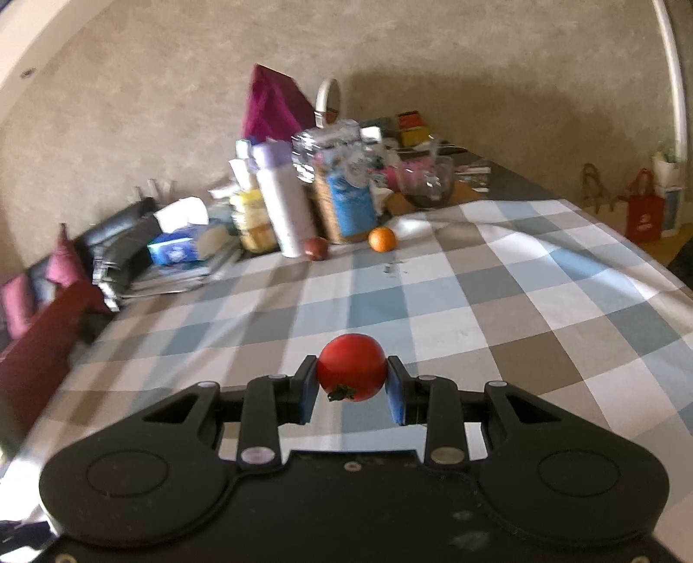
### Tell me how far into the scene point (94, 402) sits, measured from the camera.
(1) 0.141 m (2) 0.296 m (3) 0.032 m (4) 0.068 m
2

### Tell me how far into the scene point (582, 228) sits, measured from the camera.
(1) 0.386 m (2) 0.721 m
1

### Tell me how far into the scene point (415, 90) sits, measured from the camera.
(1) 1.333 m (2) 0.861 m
1

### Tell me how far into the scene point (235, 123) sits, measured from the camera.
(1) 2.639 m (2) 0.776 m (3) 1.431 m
3

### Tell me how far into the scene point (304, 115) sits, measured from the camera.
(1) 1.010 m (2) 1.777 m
1

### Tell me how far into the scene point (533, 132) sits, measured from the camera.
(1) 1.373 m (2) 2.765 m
1

